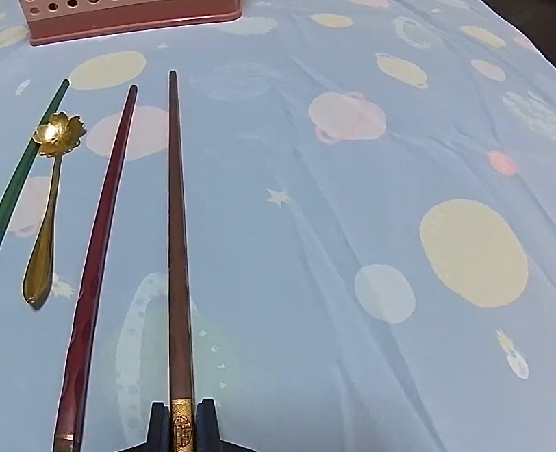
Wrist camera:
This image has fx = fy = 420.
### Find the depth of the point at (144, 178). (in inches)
7.2 in.

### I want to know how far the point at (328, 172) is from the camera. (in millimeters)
189 mm.

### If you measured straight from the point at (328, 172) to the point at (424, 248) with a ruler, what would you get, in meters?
0.054 m.

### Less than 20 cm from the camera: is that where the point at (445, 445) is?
Yes.

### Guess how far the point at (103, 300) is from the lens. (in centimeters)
14.0 cm.

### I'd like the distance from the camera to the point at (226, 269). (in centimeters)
15.2 cm.

